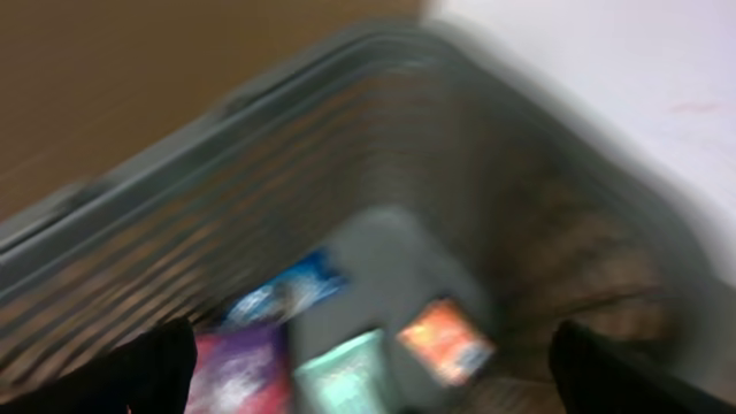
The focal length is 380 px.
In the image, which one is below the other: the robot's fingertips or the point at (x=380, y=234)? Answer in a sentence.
The robot's fingertips appear below the point at (x=380, y=234) in the image.

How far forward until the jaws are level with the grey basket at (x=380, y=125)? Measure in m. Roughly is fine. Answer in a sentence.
In the pointing direction, the distance still to close between the jaws and the grey basket at (x=380, y=125) is 0.25 m.

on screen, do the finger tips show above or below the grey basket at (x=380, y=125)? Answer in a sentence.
The finger tips appear below the grey basket at (x=380, y=125) in the picture.

